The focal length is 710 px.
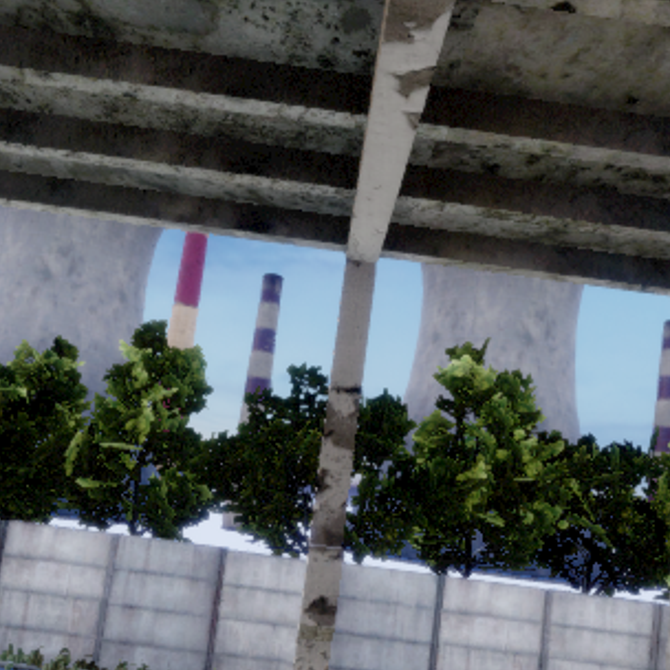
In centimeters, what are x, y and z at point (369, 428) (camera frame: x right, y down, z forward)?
(109, 312, 2226)

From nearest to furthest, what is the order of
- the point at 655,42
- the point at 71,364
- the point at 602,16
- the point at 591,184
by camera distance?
1. the point at 602,16
2. the point at 655,42
3. the point at 591,184
4. the point at 71,364

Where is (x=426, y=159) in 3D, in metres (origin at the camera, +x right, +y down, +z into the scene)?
(0.74, -1.37, 5.96)

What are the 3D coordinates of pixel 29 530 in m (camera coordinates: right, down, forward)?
(-8.38, 5.45, 18.75)

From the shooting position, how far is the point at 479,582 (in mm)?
18910

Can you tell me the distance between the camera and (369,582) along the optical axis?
18.8 meters

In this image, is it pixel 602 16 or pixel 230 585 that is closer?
pixel 602 16

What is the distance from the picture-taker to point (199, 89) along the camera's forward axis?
5.03 m

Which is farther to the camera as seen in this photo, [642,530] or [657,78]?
[642,530]

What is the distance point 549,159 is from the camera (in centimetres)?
575

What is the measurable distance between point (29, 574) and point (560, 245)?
17.2m

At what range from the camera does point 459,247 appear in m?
7.01

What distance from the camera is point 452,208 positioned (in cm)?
605

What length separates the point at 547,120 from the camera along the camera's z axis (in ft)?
16.7

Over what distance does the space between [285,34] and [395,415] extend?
18870 millimetres

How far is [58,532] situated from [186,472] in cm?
441

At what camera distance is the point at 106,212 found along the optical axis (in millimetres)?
6941

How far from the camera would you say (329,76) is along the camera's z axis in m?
5.09

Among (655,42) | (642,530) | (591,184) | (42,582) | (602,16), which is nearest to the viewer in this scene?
(602,16)

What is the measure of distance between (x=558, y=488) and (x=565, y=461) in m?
1.35

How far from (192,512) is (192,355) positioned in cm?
543

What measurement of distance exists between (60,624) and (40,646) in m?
0.72
